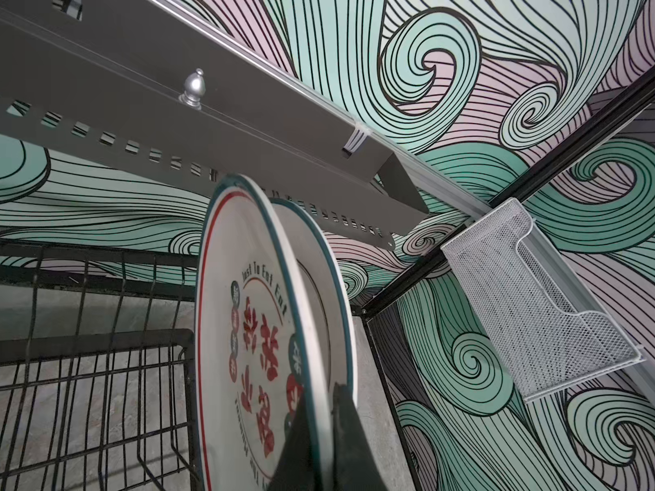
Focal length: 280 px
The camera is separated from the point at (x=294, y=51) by 0.291 m.
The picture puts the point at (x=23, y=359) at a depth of 0.317 m.
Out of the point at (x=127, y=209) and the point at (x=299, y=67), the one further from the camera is the point at (x=127, y=209).
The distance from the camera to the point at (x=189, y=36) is 0.230 m.
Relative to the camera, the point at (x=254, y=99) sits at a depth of 0.280 m.
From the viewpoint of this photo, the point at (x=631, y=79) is 0.432 m away.
